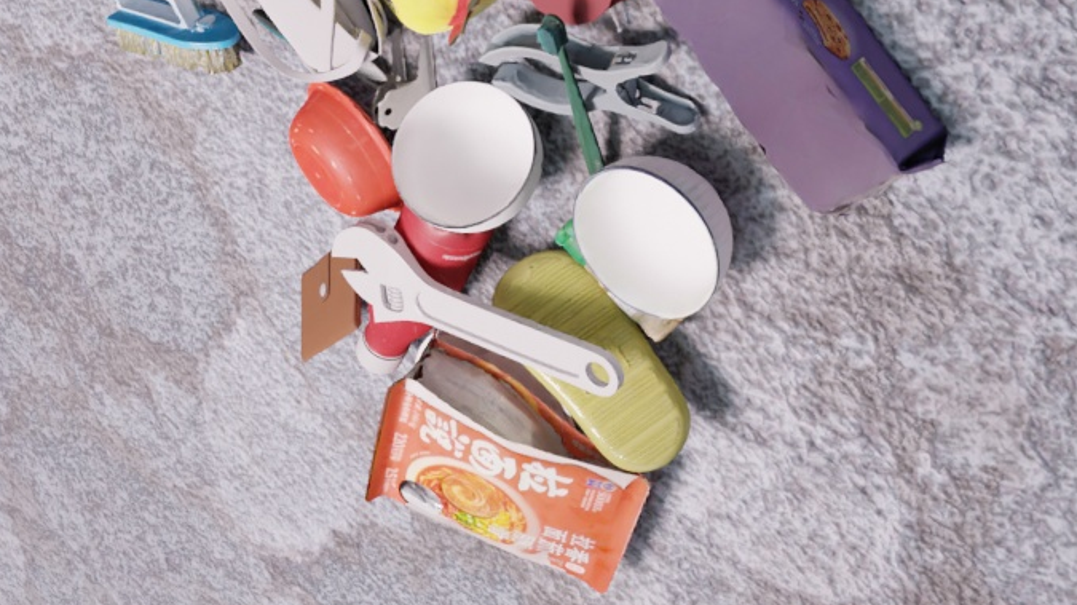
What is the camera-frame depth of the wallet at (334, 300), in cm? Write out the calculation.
Opposite edges: (327, 253), (327, 348)
True span across the line of sight ≈ 8.5 cm
Apparent span = 348 − 253 = 95 px
Focal length ≈ 1460 px
Distance from the camera = focal length × true span ÷ apparent span = 1460 × 8.5 ÷ 95 = 130.6 cm
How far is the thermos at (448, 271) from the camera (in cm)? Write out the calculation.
Opposite edges: (426, 221), (379, 373)
True span across the line of sight ≈ 13.2 cm
Apparent span = √((426 − 379)² + (373 − 221)²) = 159 px
Distance from the camera = focal length × true span ÷ apparent span = 1460 × 13.2 ÷ 159 = 121.2 cm
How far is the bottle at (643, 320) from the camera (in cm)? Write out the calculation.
Opposite edges: (556, 233), (670, 334)
True span across the line of sight ≈ 11.3 cm
Apparent span = √((670 − 556)² + (334 − 233)²) = 152 px
Distance from the camera = focal length × true span ÷ apparent span = 1460 × 11.3 ÷ 152 = 108.5 cm
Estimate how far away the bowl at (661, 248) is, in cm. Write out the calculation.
Opposite edges: (656, 156), (656, 319)
True span across the line of sight ≈ 11.4 cm
Apparent span = 319 − 156 = 163 px
Distance from the camera = focal length × true span ÷ apparent span = 1460 × 11.4 ÷ 163 = 102.1 cm
